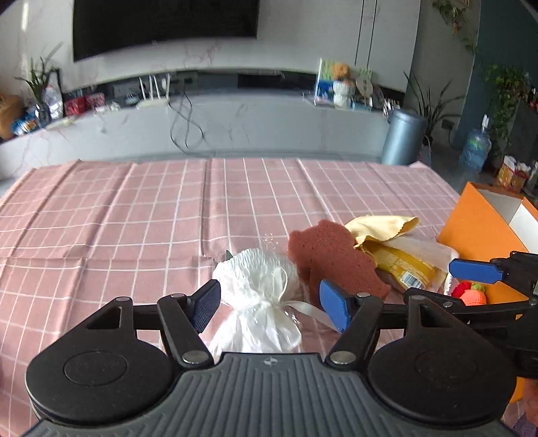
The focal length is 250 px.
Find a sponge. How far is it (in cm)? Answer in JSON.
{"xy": [322, 252], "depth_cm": 24.2}
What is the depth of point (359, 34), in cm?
124.5
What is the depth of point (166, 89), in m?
1.332
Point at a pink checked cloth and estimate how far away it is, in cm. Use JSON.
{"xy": [88, 234], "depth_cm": 29.7}
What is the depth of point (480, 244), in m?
0.230
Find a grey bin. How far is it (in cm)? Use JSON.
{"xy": [406, 132], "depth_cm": 128.2}
